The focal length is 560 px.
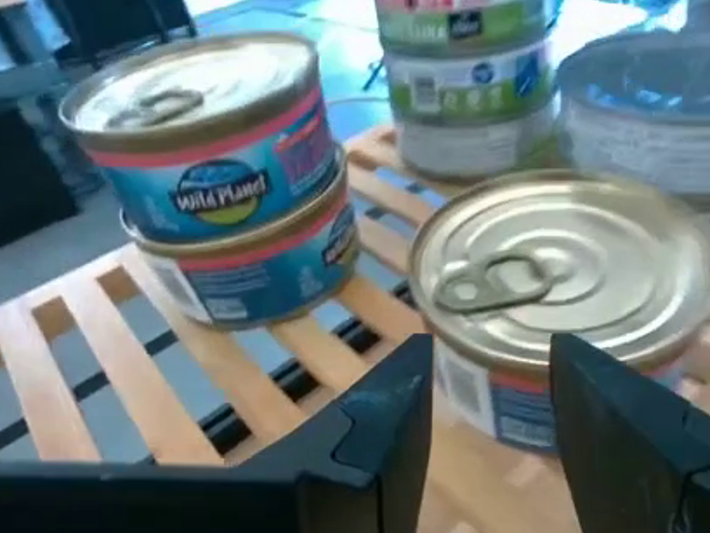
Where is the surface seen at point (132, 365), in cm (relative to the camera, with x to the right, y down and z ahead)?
(-7.9, 3.6, 21.6)

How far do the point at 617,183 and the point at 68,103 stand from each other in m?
0.176

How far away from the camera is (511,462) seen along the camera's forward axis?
0.151 m

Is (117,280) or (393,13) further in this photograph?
(117,280)

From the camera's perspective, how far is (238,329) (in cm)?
21.6

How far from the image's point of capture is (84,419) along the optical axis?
0.673ft

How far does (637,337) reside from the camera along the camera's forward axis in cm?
12.7

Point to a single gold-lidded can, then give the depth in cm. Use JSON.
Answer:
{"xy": [561, 275], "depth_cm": 14.5}

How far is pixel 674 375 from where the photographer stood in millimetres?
141

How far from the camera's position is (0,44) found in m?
2.797

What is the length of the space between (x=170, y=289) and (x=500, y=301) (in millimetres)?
127

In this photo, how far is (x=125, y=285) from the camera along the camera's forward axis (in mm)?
262

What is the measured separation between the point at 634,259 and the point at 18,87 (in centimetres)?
288.8

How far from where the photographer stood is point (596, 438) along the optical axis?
7.5 cm

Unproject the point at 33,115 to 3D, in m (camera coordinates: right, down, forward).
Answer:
(-1.382, -0.660, 2.655)

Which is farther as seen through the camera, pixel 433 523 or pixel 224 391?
pixel 224 391

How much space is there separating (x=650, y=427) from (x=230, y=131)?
0.141 meters
